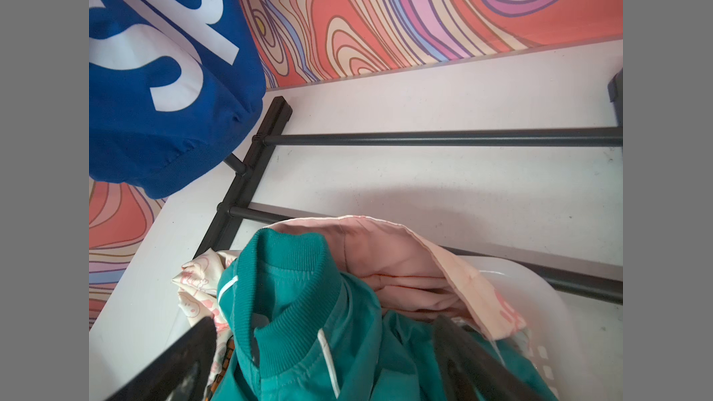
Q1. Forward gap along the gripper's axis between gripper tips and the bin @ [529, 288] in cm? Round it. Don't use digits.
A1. five centimetres

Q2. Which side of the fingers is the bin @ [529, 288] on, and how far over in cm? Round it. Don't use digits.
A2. right: fourteen centimetres

